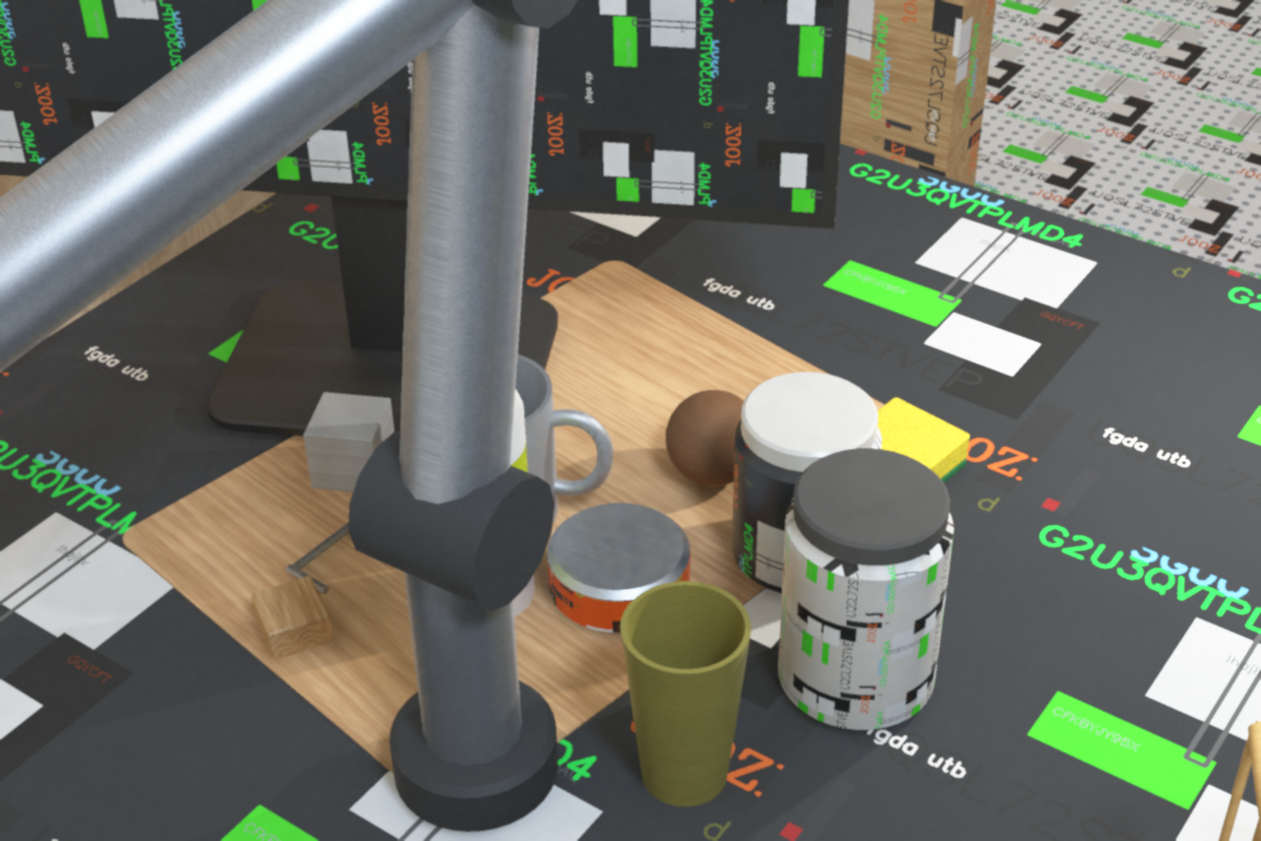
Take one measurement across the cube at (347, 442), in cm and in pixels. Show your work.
True size ~ 6.2 cm
Endpoints: (343, 491), (352, 394)
Size in pixels = sqrt((352 - 343)**2 + (491 - 394)**2) = 97 px
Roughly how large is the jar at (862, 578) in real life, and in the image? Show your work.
True size ~ 15.5 cm
Endpoints: (844, 727), (879, 449)
Size in pixels = sqrt((879 - 844)**2 + (727 - 449)**2) = 280 px
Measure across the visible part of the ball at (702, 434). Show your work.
True size ~ 5.9 cm
Endpoints: (696, 483), (708, 390)
Size in pixels = sqrt((708 - 696)**2 + (483 - 390)**2) = 94 px
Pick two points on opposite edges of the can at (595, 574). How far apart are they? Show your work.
True size ~ 8.7 cm
Endpoints: (555, 605), (669, 518)
Size in pixels = sqrt((669 - 555)**2 + (605 - 518)**2) = 143 px
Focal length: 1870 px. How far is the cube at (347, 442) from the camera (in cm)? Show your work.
Depth = focal length * true size / size in pixels = 1870 * 6.2 / 97 = 119.5 cm
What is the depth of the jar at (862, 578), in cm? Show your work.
Depth = focal length * true size / size in pixels = 1870 * 15.5 / 280 = 103.5 cm
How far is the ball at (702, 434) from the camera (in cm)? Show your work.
Depth = focal length * true size / size in pixels = 1870 * 5.9 / 94 = 117.4 cm
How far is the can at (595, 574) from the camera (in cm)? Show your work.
Depth = focal length * true size / size in pixels = 1870 * 8.7 / 143 = 113.8 cm
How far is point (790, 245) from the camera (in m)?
1.422
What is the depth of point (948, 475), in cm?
119.9
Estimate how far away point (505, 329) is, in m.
0.836
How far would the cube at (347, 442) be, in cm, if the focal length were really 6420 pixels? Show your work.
Depth = focal length * true size / size in pixels = 6420 * 6.2 / 97 = 410.4 cm
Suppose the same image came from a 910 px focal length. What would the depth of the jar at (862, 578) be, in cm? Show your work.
Depth = focal length * true size / size in pixels = 910 * 15.5 / 280 = 50.4 cm
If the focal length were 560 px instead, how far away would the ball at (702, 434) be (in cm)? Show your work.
Depth = focal length * true size / size in pixels = 560 * 5.9 / 94 = 35.1 cm
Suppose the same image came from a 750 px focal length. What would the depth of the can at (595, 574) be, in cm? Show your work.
Depth = focal length * true size / size in pixels = 750 * 8.7 / 143 = 45.6 cm
